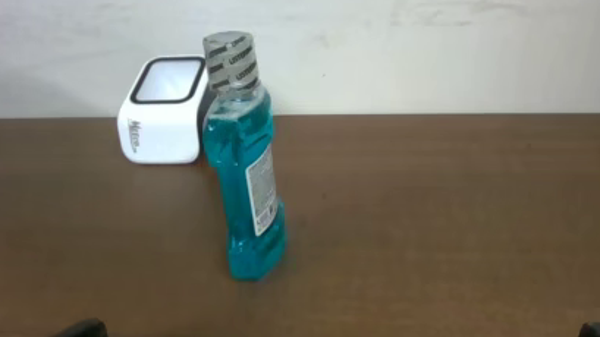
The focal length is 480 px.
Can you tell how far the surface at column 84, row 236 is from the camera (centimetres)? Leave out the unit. 43.9
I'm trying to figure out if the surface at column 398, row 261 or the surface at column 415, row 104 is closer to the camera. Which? surface at column 398, row 261
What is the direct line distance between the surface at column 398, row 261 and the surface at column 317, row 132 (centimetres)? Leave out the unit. 25.8
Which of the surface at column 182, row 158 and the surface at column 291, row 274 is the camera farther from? surface at column 182, row 158
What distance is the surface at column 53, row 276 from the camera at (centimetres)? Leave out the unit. 39.4
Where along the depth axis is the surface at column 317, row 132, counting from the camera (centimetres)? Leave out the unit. 58.8
